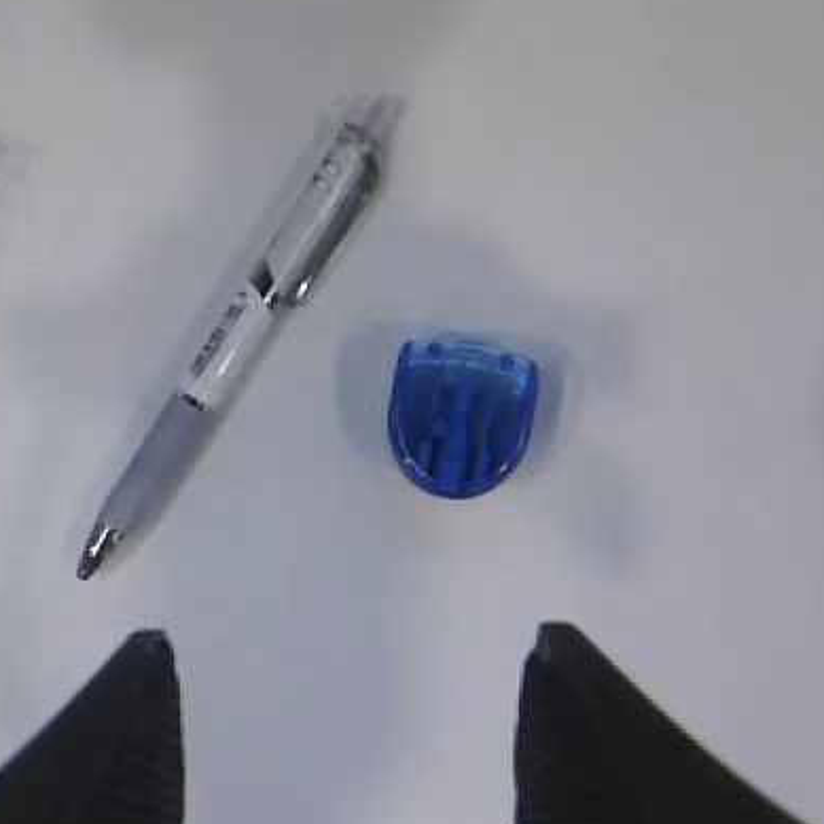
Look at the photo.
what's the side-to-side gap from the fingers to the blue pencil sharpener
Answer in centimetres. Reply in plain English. In the left-right direction, the blue pencil sharpener is displaced from the claw by 3.4 centimetres to the right.
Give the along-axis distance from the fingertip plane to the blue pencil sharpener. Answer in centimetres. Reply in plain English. The approach-axis offset between the TCP and the blue pencil sharpener is 13.8 centimetres.
